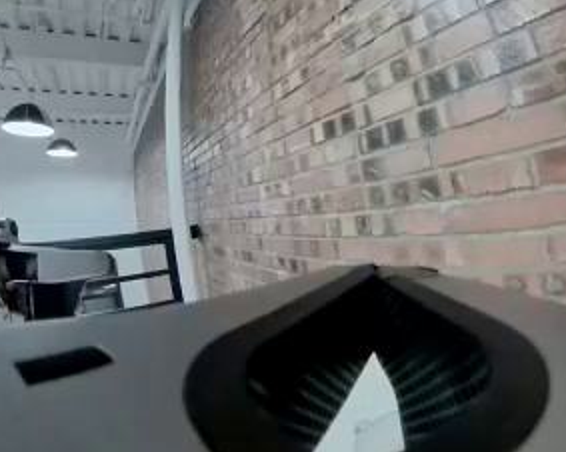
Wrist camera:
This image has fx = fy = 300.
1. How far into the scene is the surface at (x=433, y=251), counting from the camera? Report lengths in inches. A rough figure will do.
21 inches
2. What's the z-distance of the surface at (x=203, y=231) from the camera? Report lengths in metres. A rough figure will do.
1.94 metres
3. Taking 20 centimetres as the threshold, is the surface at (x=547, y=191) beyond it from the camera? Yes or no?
Yes
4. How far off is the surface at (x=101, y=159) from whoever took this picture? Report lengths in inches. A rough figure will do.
179 inches
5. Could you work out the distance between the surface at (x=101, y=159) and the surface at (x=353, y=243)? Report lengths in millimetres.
4930 millimetres
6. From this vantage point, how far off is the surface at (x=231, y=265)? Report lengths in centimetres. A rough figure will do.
156 centimetres
